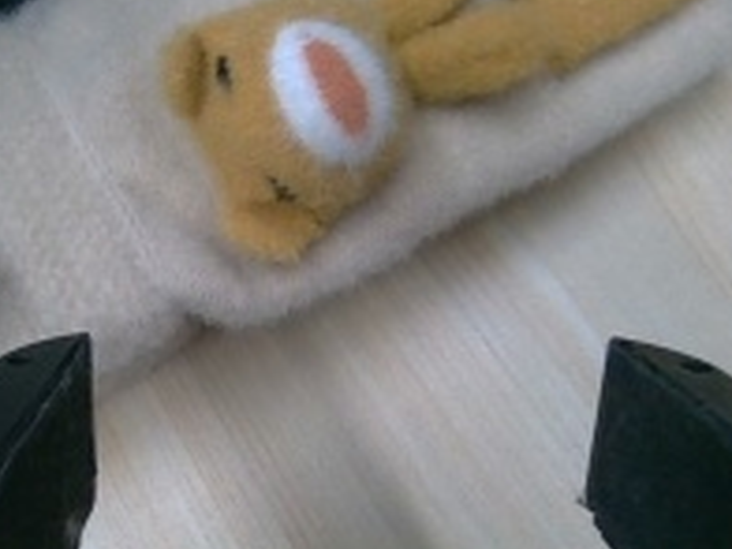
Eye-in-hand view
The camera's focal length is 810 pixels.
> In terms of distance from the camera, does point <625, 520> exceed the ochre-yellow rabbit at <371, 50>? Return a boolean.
False
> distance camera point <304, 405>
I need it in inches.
6.4 inches.
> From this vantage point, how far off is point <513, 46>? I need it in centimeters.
15.9 centimeters.
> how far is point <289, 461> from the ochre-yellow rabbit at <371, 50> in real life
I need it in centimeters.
7.9 centimeters.
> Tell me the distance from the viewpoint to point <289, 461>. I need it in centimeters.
15.9 centimeters.
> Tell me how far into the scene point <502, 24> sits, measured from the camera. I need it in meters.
0.160 meters.
